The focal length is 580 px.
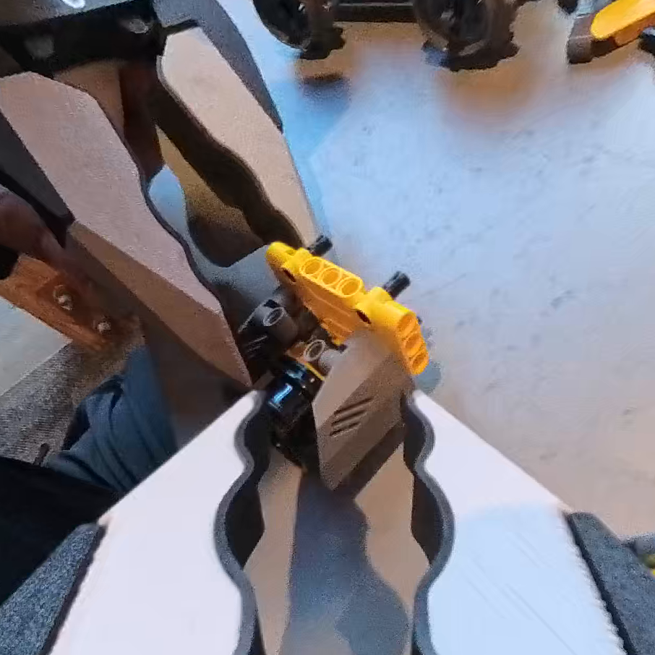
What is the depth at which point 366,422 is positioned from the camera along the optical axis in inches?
6.27

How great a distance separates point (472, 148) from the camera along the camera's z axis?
0.730 feet

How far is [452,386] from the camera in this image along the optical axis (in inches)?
6.97

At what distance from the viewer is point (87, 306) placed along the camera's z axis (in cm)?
125.3

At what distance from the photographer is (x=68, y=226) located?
0.163 m

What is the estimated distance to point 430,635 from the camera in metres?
0.067

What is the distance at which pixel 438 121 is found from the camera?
9.30 inches

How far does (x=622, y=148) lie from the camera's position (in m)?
0.195

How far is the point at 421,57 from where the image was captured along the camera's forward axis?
0.846 ft
